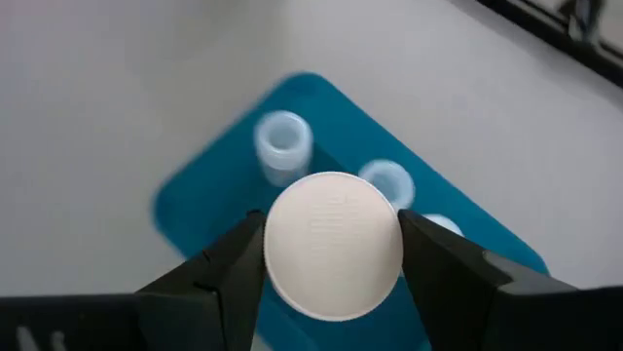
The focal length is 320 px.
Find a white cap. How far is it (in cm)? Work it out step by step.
Position in the image: (332, 245)
Endpoints: (333, 172), (333, 321)
Apparent span = 321 - 172 = 149 px
True span ≈ 4.7 cm
Depth = focal length × true span / apparent span = 320 × 4.7 / 149 = 10.1 cm
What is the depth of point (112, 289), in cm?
21.6
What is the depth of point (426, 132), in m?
0.260
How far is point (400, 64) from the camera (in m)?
0.281
